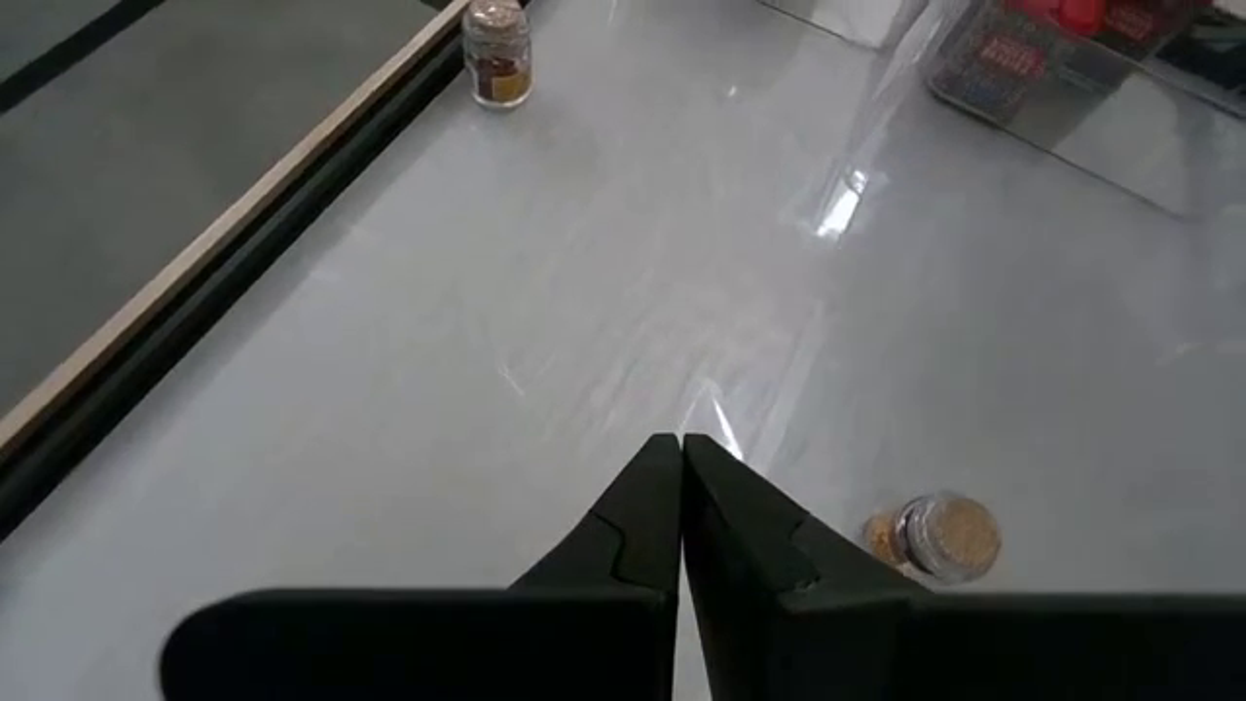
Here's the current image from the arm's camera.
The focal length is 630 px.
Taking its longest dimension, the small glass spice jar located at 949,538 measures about 6.0 cm.
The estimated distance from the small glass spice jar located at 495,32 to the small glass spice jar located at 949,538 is 35.7 cm.
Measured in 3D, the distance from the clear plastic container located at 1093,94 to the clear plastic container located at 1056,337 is 17.7 cm.
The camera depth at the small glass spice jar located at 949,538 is 27.2 cm.
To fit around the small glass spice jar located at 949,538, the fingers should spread 3.5 cm.
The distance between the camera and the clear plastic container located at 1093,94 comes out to 42.5 cm.
